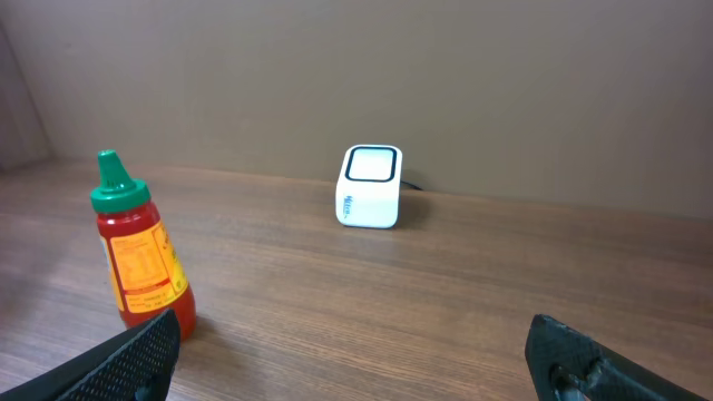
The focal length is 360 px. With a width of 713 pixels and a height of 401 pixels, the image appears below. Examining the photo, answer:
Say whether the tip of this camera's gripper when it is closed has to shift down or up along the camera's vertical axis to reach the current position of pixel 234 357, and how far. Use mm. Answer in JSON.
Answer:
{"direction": "down", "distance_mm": 107}

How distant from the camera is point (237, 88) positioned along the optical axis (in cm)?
67.2

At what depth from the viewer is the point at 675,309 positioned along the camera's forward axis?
0.362 metres

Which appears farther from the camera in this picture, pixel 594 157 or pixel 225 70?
pixel 225 70

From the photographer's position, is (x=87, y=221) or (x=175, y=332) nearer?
(x=175, y=332)

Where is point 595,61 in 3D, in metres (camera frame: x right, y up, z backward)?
(0.329, 0.187, -0.485)

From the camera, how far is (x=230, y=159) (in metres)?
0.749

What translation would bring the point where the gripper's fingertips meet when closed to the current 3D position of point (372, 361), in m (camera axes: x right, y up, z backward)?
(0.017, -0.107, -0.220)

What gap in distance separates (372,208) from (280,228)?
5.53 inches

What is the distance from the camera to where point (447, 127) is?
58.5 centimetres

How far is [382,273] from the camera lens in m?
0.429

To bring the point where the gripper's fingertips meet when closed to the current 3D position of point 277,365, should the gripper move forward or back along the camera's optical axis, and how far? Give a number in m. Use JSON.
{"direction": "forward", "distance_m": 0.218}

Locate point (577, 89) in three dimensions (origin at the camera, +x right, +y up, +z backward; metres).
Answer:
(0.317, 0.155, -0.506)

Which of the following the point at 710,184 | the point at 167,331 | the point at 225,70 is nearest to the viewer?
the point at 167,331

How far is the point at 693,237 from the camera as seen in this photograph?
1.569ft

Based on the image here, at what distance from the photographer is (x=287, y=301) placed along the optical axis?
0.390 m

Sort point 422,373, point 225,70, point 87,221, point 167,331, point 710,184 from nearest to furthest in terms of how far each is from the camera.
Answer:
point 167,331
point 422,373
point 710,184
point 87,221
point 225,70

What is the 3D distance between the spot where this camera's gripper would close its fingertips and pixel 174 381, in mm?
280

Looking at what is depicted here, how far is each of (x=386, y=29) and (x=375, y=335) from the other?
442mm

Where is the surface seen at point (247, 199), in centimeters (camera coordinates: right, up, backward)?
(-18.3, -0.1, -62.9)

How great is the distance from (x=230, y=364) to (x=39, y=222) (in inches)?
19.24

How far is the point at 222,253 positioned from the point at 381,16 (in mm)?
415

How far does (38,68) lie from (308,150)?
2.178ft

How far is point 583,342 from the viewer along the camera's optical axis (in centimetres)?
7.5

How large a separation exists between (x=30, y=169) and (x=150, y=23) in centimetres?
46.6

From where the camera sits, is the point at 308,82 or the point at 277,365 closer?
the point at 277,365

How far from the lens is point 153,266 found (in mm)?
302
